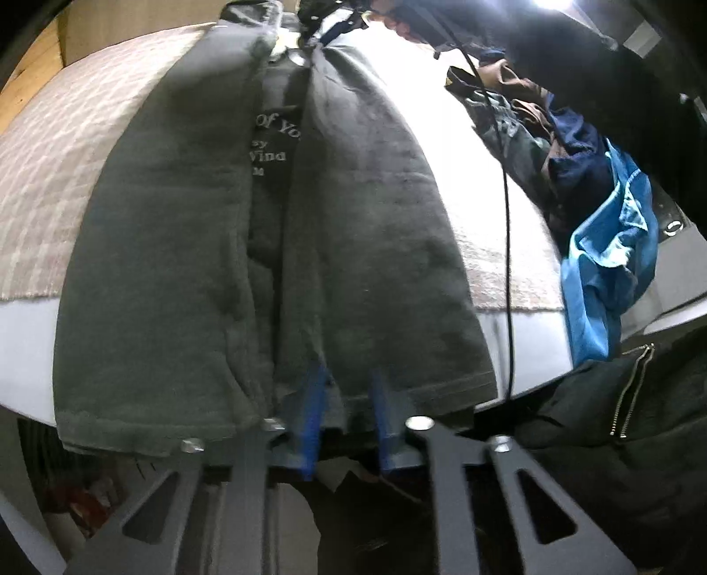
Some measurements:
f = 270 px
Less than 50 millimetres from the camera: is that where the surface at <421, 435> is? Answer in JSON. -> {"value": false}
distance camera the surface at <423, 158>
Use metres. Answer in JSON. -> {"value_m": 0.190}
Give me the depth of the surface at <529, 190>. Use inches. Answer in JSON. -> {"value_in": 10.6}
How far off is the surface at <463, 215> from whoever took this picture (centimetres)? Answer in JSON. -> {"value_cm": 21.3}
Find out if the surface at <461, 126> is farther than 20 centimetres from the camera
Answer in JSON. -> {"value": true}
